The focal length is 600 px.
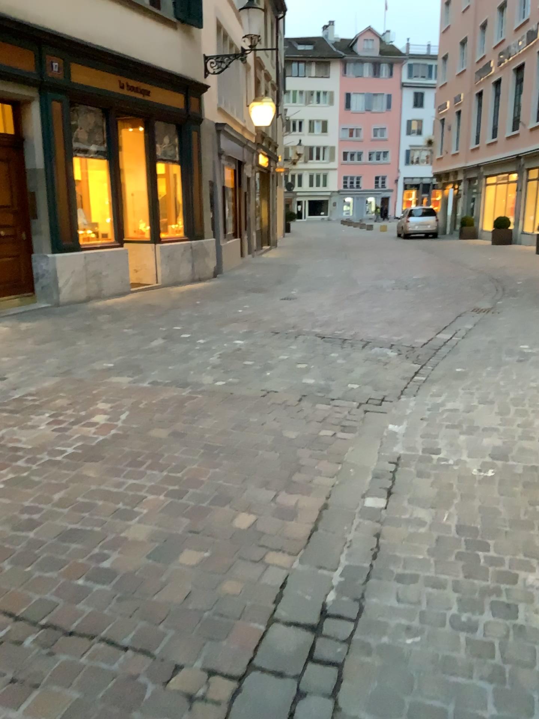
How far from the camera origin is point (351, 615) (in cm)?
194

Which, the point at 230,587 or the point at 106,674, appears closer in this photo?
the point at 106,674

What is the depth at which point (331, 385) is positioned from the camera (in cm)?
453

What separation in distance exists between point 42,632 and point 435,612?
1235mm

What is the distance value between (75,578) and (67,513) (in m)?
0.49

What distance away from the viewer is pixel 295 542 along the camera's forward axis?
236 cm

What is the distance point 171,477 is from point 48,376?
7.26ft

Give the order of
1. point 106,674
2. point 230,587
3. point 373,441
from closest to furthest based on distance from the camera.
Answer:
point 106,674, point 230,587, point 373,441

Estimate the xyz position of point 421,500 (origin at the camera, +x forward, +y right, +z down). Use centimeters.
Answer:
(271, 69, 67)

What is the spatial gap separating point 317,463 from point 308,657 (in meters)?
1.40

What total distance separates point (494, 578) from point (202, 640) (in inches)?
41.0

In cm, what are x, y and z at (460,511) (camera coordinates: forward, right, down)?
(260, 83, 69)

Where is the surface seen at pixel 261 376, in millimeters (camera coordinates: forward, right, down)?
(4672, -57, 193)

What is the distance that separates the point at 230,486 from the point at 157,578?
2.54 feet

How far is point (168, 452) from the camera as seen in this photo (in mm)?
3205

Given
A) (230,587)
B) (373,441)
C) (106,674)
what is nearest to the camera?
(106,674)

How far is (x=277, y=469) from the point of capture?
303 cm

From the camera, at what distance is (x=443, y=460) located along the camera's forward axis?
3.15m

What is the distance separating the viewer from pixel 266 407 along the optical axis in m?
3.96

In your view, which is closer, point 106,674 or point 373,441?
point 106,674

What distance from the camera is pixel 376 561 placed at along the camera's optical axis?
87.9 inches

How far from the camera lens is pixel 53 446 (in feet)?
10.8
